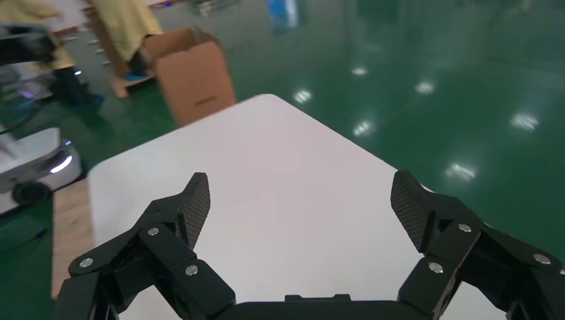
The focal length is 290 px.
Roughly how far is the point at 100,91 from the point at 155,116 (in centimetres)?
122.7

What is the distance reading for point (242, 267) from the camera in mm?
465

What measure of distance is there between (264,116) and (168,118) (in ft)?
6.331

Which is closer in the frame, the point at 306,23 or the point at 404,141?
the point at 404,141

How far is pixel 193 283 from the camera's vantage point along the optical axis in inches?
3.00

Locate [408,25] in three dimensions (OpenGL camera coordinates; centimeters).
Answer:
(115.1, 127.7, -266.7)

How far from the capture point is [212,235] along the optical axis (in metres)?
0.523

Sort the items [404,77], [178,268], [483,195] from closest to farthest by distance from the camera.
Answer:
[178,268] → [483,195] → [404,77]

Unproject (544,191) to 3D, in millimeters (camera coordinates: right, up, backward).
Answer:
(1074, -115, -1186)

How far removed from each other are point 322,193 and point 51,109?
3733mm

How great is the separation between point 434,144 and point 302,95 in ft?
3.300

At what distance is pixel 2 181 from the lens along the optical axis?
67.50 inches

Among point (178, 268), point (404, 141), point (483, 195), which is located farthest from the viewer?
point (404, 141)

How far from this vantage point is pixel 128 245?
3.80 inches

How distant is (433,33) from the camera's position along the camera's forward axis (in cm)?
244.0

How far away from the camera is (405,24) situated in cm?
267.9

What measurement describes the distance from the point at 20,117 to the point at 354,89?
351.5 cm

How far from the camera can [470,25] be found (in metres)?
2.411

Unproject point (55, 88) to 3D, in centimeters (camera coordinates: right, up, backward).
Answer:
(-269.1, 88.1, -338.5)

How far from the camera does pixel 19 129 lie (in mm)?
2944

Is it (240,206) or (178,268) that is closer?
(178,268)

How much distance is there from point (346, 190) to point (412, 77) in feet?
5.831
